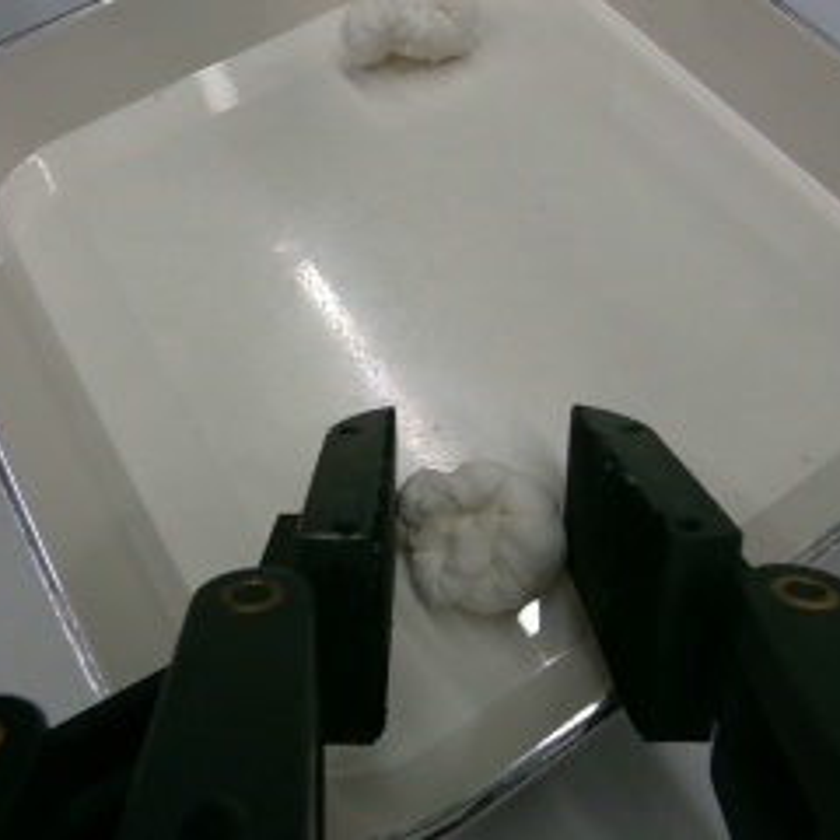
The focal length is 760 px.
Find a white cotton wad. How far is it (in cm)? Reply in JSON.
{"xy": [477, 516], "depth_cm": 10.0}
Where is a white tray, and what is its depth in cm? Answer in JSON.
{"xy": [635, 218], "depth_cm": 13.5}
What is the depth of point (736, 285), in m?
0.128
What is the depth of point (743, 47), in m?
0.140
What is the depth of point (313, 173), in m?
0.143
